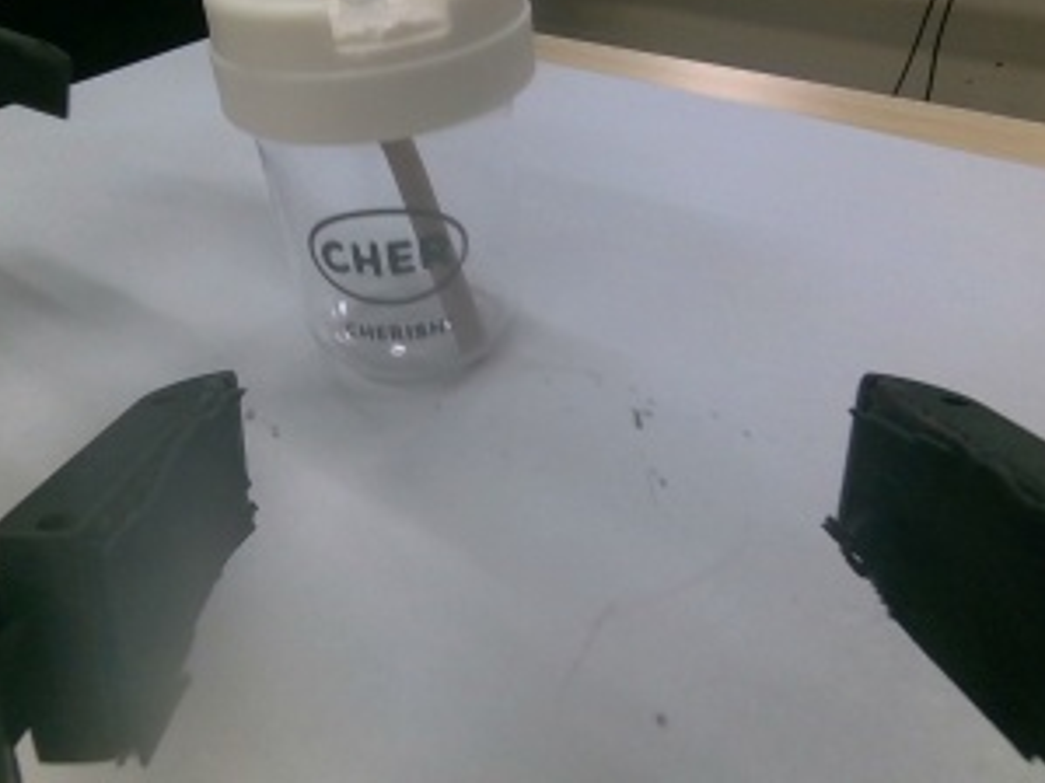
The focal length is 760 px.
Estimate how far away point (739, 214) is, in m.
0.306
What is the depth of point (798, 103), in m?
0.439
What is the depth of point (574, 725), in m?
0.155
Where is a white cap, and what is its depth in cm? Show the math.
Position in the image: (368, 54)
Edges: (211, 43), (529, 43)
Size in the image = 529 - 211 = 318 px
True size ≈ 7.5 cm
Distance from the camera = focal length × true size / size in the image = 760 × 7.5 / 318 = 17.9 cm
